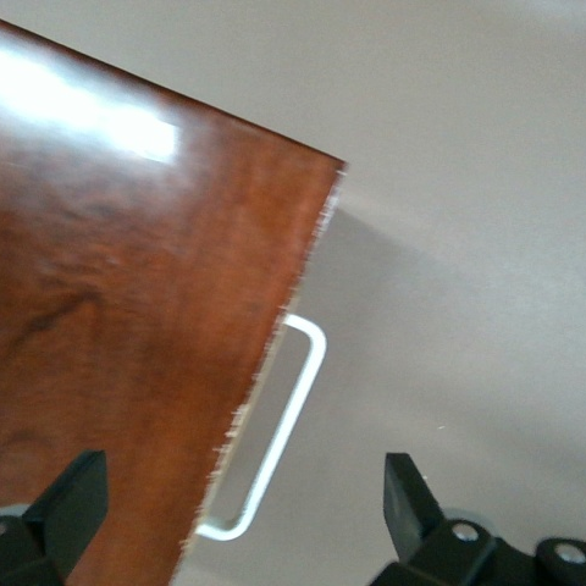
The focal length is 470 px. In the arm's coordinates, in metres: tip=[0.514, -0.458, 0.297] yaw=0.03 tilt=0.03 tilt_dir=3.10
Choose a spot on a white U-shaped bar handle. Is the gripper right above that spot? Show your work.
White U-shaped bar handle: pixel (220, 530)
Going straight down, the gripper lands at: (274, 334)
Gap right in the image ≈ -0.035 m
Gap up in the image ≈ -0.115 m
Image right, in the arm's axes = (cos(yaw), sin(yaw)) = (cos(0.03), sin(0.03)) = (1.000, 0.030)
Image up, in the arm's axes = (-sin(yaw), cos(yaw)) = (-0.030, 1.000)
Move = gap right * image right + gap up * image up = -0.035 * (1.000, 0.030) + (-0.115) * (-0.030, 1.000) = (-0.032, -0.116) m
Target = tip + move = (0.514, -0.458) + (-0.032, -0.116) = (0.482, -0.574) m
Length of the move = sqrt((-0.032)^2 + (-0.116)^2) = 0.120 m
Lined up (within 0.02 m)? 0.120 >= 0.02, so no
